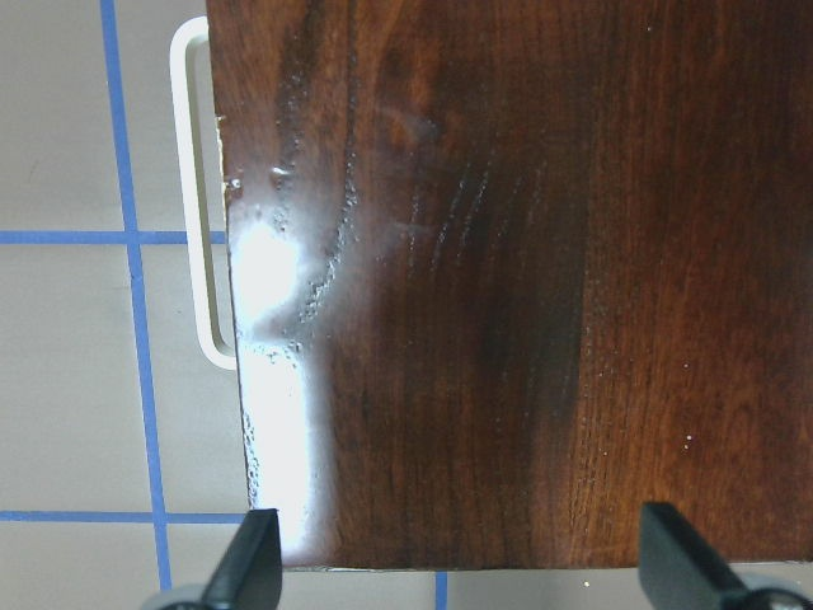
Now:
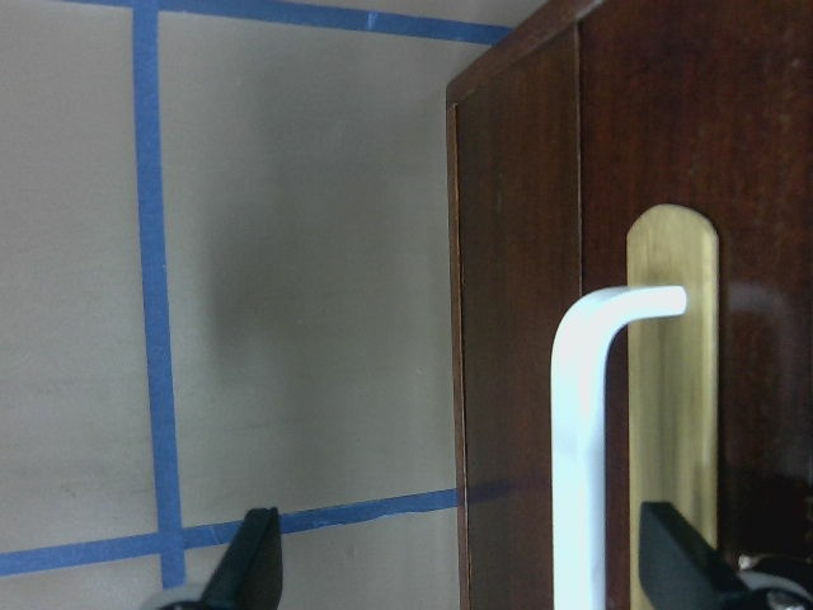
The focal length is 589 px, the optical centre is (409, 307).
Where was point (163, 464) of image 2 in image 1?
[125, 190]
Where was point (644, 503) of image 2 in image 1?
on the gripper
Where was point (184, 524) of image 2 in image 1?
[139, 229]
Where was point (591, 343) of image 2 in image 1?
[181, 46]
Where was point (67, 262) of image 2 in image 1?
[67, 61]
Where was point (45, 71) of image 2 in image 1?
out of view
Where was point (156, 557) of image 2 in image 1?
[125, 246]
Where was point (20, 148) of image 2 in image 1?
out of view
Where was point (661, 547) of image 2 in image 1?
on the gripper
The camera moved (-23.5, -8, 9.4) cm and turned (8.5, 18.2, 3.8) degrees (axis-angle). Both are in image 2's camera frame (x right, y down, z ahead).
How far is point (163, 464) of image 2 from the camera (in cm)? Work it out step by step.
Same point in image 1: (125, 190)
Lens distortion: small
Without the rotation = (125, 190) rotated by (-8.5, -18.2, -3.8) degrees = (-156, 292)
Disparity in x = -156 - 163 = -319 px
Pixels from centre = -156 - 409 = -565 px
Depth = (focal length · move right - pixels from centre · move ahead) / disparity = (589 · (-23.5) - (-565) · 9.4) / (-319) = (-13841.5 - (-5311)) / (-319) = -8530.5 / (-319) = 26.7 cm
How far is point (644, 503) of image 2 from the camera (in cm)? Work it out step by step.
Same point in image 1: it moves with the camera, so can't triangulate
Depth ≈ 14.3 cm
